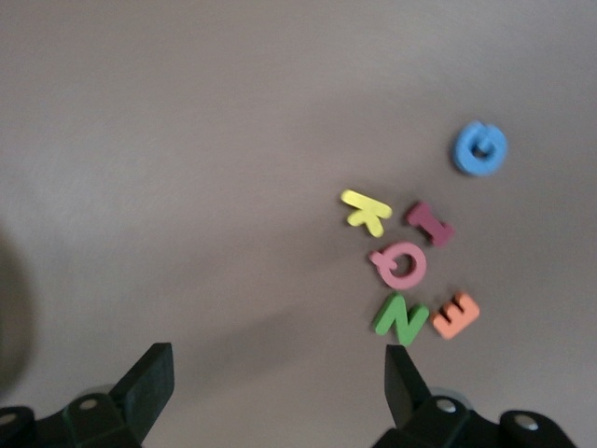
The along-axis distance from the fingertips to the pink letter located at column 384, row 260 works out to eight centimetres.
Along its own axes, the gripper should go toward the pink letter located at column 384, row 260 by seven centimetres to the right and three centimetres up.
